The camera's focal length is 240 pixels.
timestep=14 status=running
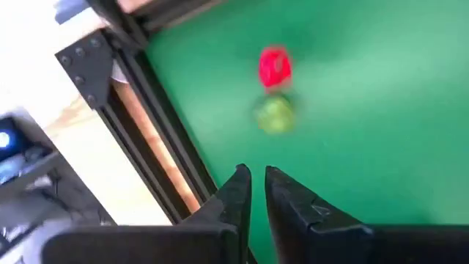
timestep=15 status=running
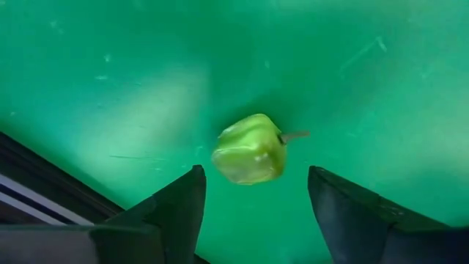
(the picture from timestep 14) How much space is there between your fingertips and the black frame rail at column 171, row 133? About 0.15 metres.
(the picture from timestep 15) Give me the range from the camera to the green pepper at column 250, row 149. Roughly 0.10 metres.
